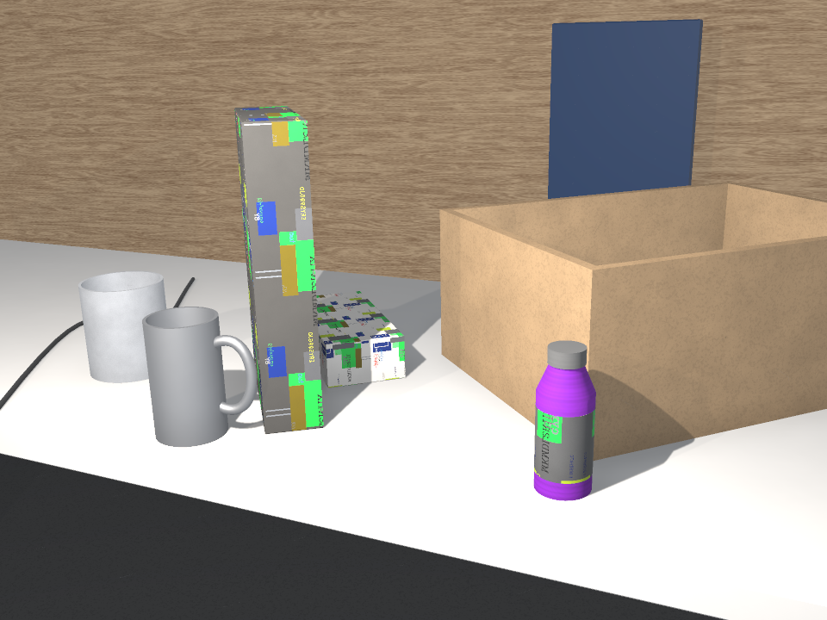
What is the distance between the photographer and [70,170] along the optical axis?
429.7cm

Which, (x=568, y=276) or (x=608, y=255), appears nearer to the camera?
(x=568, y=276)

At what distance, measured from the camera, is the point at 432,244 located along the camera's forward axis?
3951 millimetres

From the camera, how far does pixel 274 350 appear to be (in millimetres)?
794

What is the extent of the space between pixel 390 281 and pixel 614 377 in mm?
636

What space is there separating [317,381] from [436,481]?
0.524ft

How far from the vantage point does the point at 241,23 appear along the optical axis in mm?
3872

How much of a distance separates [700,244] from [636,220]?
4.23 inches

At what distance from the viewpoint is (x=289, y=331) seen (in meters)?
0.792

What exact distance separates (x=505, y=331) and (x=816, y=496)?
30.9 centimetres

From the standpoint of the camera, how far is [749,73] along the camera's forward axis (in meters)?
3.430

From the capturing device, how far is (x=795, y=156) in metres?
3.476

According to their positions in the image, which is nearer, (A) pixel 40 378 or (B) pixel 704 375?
(B) pixel 704 375

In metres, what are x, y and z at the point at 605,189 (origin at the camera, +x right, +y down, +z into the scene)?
(0.667, -0.418, 3.044)

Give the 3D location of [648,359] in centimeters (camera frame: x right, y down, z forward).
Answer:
(20.0, 4.2, 74.5)

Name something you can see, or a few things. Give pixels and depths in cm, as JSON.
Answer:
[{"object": "mug", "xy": [191, 375], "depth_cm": 77.5}]

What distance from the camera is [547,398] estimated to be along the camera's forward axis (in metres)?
0.670

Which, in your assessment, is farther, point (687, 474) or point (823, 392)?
point (823, 392)
